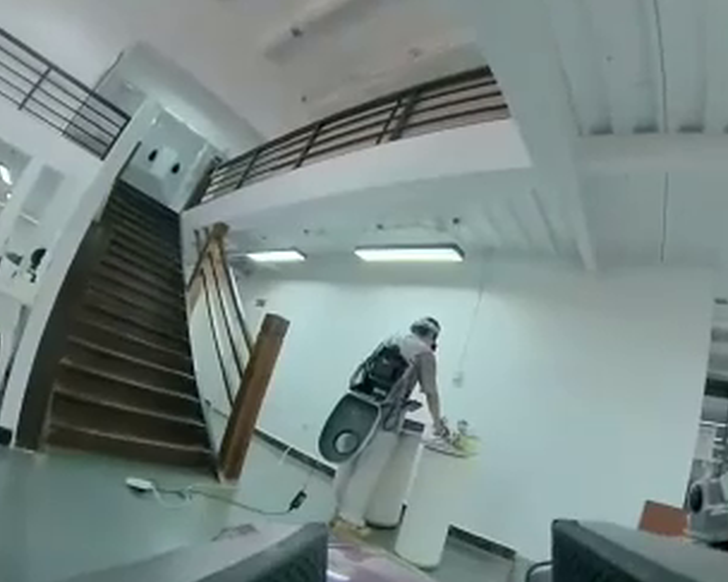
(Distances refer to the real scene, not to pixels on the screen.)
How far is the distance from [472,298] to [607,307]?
1.198 m

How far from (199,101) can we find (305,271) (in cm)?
412.9

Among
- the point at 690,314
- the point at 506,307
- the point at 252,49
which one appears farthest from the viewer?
the point at 252,49

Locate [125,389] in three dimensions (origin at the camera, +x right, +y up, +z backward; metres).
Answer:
(-1.805, -0.661, -2.497)

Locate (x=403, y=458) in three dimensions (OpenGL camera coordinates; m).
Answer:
(0.252, -1.191, -2.384)

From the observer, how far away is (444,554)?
6.526ft

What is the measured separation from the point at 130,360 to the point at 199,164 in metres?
5.939

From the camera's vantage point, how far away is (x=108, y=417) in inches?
86.22

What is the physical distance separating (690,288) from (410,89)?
9.921ft

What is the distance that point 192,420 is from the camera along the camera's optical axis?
2711 millimetres

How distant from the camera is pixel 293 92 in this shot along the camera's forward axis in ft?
23.090

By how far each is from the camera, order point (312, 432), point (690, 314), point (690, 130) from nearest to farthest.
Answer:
point (690, 130), point (690, 314), point (312, 432)

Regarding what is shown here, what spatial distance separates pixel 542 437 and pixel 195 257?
459.9cm

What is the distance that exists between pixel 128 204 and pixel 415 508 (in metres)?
5.234

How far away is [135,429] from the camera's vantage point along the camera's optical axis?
2279 millimetres

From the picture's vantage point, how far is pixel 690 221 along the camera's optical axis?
70.48 inches

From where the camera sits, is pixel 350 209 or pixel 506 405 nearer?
pixel 506 405

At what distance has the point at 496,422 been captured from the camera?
101.64 inches

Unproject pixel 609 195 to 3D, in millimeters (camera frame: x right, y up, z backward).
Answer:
(1545, 684, -2005)

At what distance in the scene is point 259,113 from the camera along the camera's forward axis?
6.646 m

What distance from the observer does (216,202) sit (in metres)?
4.792

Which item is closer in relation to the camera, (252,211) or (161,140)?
(252,211)

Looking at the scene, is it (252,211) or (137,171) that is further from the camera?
(137,171)
